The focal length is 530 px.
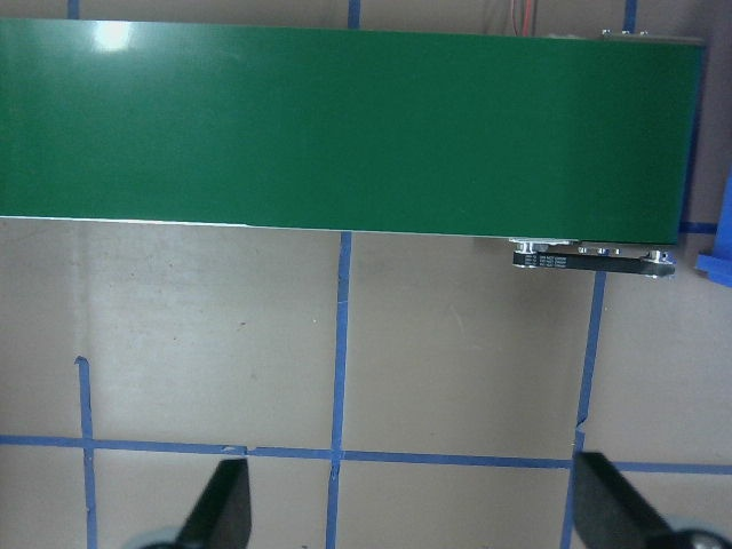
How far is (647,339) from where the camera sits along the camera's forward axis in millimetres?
504

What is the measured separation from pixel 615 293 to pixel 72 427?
1.771ft

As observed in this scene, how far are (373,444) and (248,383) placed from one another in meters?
0.136

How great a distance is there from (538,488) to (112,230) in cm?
48.0

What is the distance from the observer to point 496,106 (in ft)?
1.310

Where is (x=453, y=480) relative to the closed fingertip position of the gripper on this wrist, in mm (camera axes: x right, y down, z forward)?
(73, 148, 370)

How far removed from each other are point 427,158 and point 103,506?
1.541 ft

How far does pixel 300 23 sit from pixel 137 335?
12.66 inches

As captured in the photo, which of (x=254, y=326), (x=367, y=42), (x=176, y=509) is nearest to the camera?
(x=367, y=42)

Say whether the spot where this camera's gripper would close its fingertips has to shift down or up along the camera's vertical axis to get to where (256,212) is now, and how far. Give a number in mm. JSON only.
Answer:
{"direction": "up", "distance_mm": 106}

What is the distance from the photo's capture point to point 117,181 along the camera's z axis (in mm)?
410

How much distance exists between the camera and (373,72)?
1.297 feet

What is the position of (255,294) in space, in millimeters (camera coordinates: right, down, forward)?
(-106, 19, 498)

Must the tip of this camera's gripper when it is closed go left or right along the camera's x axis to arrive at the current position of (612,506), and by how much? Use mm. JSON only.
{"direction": "right", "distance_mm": 44}

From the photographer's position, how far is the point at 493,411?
0.517 m

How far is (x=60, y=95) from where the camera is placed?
1.314ft

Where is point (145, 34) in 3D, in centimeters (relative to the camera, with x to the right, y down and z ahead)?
(-16.5, -17.7, 39.3)

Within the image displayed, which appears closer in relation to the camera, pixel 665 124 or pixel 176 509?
pixel 665 124

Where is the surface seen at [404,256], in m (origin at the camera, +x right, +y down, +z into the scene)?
(0.033, -0.016, 0.491)

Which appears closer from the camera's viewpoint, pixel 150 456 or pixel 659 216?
pixel 659 216

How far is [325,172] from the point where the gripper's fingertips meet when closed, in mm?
286

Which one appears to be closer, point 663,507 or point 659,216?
point 659,216

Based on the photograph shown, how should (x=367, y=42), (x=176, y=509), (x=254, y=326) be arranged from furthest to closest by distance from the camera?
(x=176, y=509), (x=254, y=326), (x=367, y=42)

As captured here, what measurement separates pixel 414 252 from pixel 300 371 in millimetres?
158

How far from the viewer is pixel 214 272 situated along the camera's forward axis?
1.624ft

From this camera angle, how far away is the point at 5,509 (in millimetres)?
539

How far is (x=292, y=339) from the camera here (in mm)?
506
